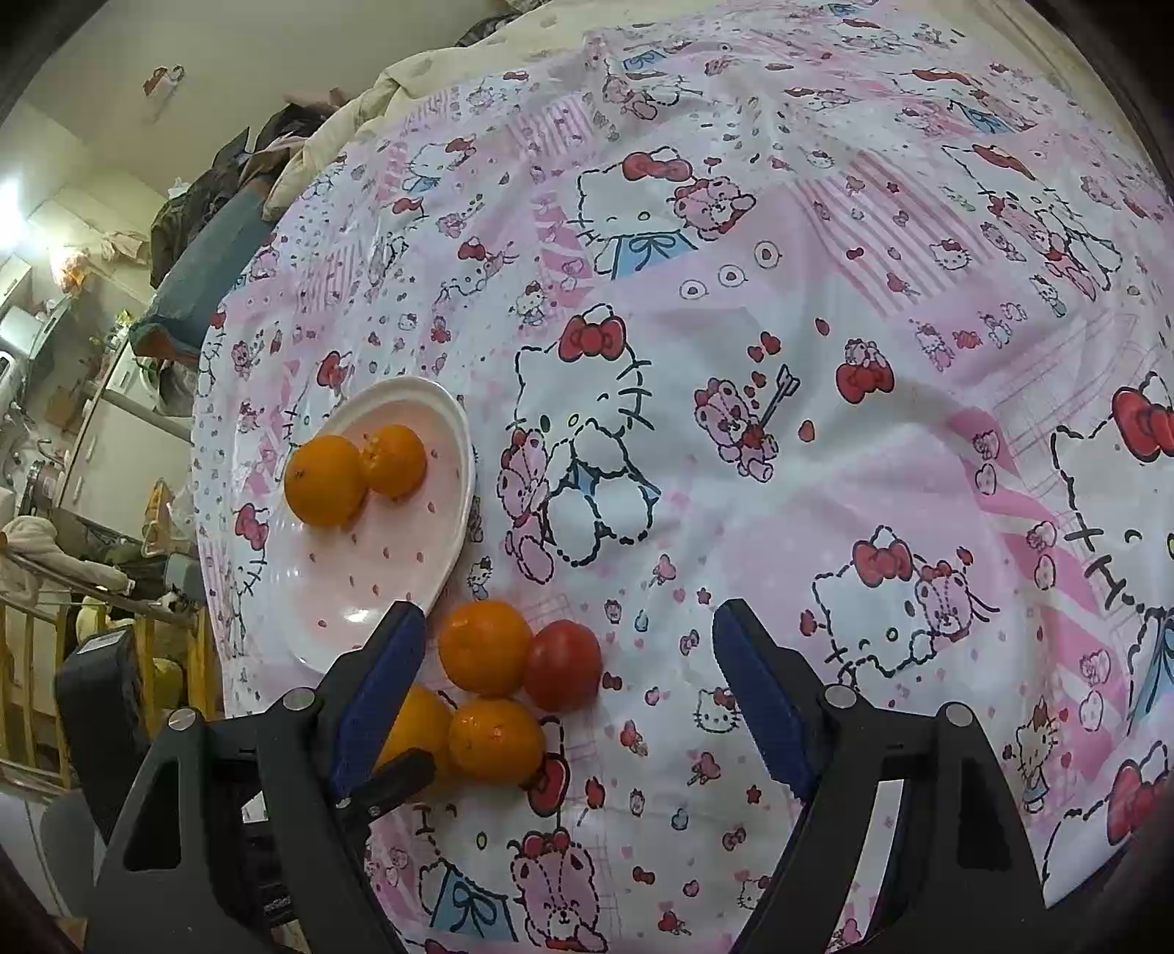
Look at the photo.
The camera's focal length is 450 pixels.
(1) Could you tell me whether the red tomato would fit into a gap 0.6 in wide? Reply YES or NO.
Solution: NO
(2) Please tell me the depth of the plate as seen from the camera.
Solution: ~10.9 in
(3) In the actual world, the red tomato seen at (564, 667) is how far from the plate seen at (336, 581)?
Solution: ~7.6 in
